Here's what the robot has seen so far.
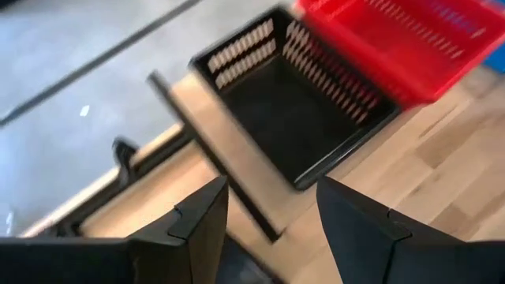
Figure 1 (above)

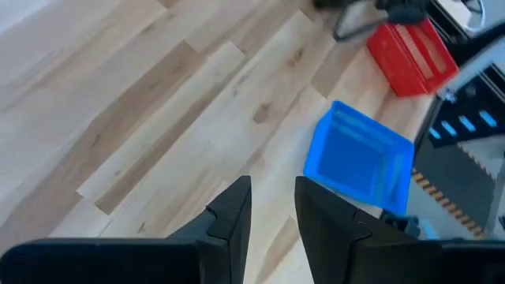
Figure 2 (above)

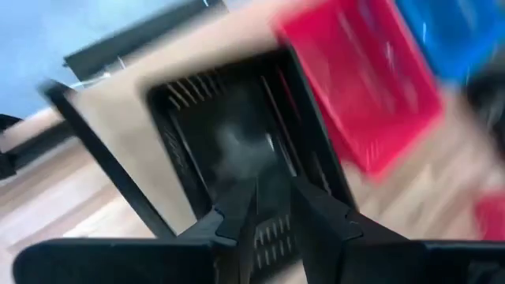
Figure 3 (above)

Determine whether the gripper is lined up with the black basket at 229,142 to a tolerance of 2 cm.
no
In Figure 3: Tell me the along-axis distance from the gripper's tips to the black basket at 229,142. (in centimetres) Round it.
12 cm
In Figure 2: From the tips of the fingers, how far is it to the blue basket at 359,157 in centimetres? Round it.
35 cm
